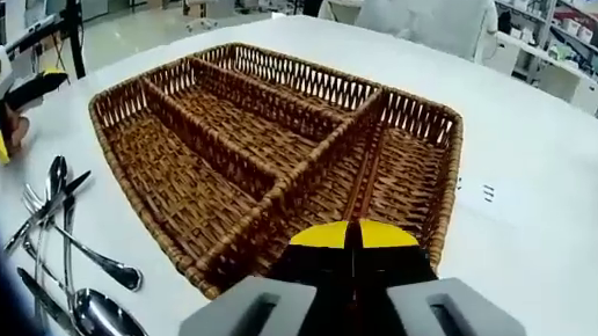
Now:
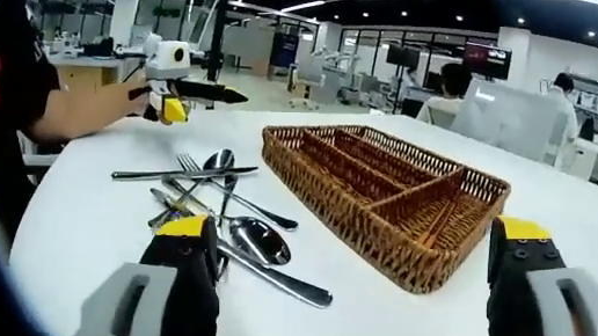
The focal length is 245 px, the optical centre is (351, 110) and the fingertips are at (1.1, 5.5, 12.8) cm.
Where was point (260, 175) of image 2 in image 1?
[97, 180]
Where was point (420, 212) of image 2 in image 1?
[321, 193]
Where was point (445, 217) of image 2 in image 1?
[366, 191]
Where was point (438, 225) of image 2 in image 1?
[357, 215]
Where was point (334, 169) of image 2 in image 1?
[183, 137]
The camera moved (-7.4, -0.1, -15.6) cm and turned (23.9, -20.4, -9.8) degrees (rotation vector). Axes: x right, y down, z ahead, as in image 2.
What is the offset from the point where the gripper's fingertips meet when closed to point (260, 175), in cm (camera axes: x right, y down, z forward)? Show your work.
Same point in image 1: (97, 180)
Lens distortion: too large to triangulate
Depth by eye ≈ 34.2 cm
Right of the camera ≈ -13.8 cm
Down from the camera ≈ 9.9 cm
Offset = (right, down, depth) − fingertips = (-13.8, 9.9, 34.2) − (1.1, 5.5, 12.8) = (-14.9, 4.4, 21.4) cm
Between the fingers? no
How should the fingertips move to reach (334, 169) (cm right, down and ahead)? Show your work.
Same point in image 1: (183, 137)
Lens distortion: too large to triangulate
Depth by eye ≈ 37.9 cm
Right of the camera ≈ -2.7 cm
Down from the camera ≈ 9.4 cm
Offset = (right, down, depth) − fingertips = (-2.7, 9.4, 37.9) − (1.1, 5.5, 12.8) = (-3.8, 3.9, 25.1) cm
Between the fingers? no
